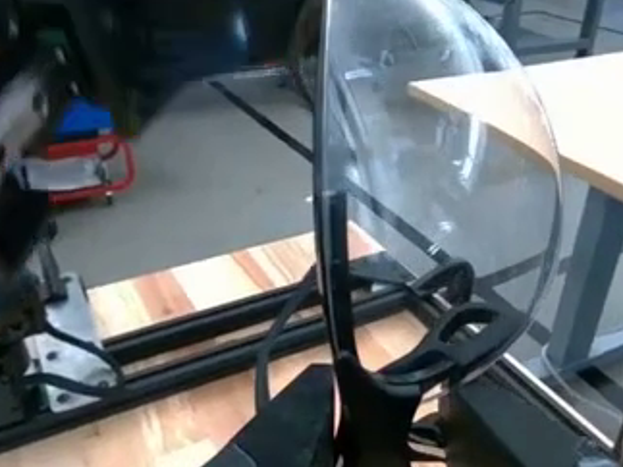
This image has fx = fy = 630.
### At what distance from the camera does the point at <31, 396> appear?
around 46.6cm

### How far is the point at <31, 396> from the point at <305, 259>?
around 31.0cm

### Compare the point at <157, 139> with the point at <220, 53>: which one is closer to the camera?
the point at <220, 53>

